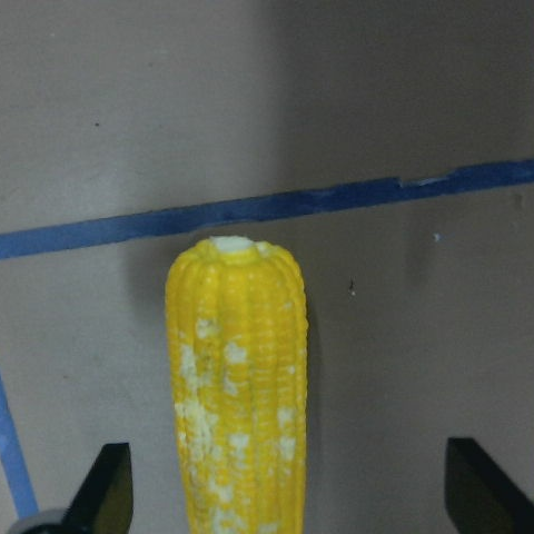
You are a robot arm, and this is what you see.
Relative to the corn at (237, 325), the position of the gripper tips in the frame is lower.
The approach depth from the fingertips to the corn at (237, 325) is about 0.007 metres.
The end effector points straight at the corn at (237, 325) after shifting 0.015 metres to the left and 0.039 metres up.
